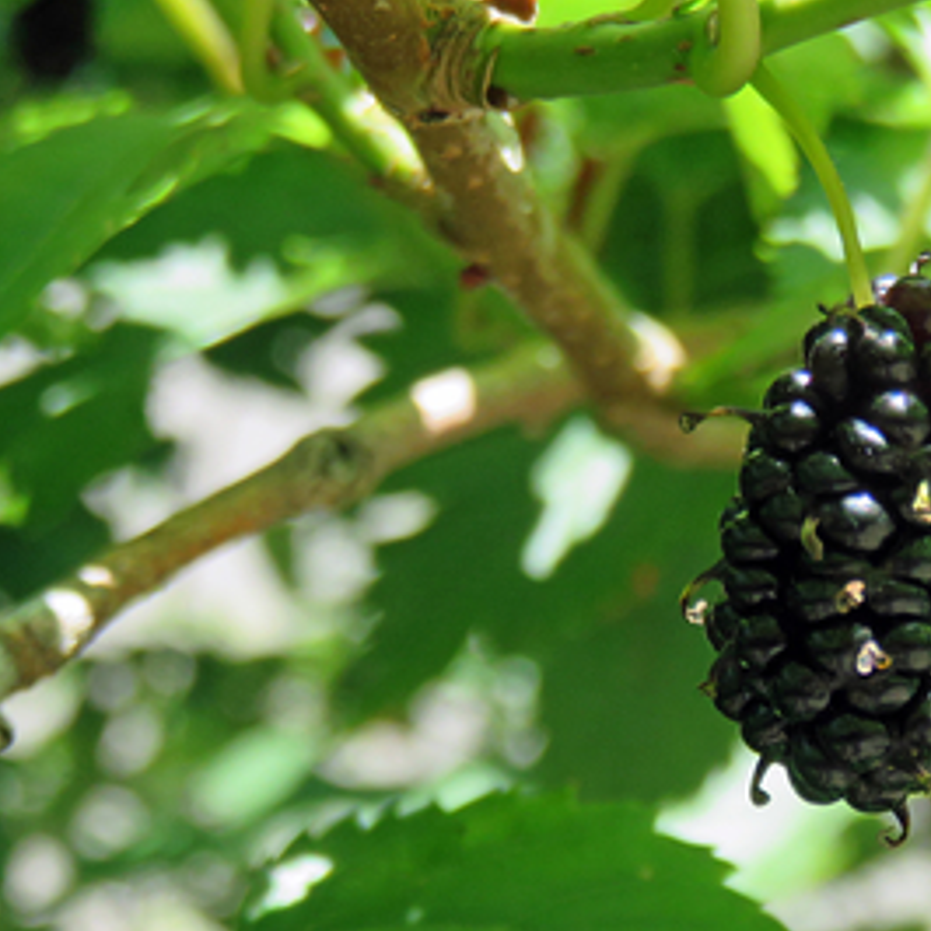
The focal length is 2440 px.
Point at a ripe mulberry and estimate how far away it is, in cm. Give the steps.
Position in the image: (866, 551)
Opposite edges: (817, 803), (929, 257)
Apparent span = √((929 − 817)² + (803 − 257)²) = 557 px
True span ≈ 2.5 cm
Depth = focal length × true span / apparent span = 2440 × 2.5 / 557 = 11.0 cm
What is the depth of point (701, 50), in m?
0.101
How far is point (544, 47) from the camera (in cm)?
10.4
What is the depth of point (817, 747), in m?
0.110
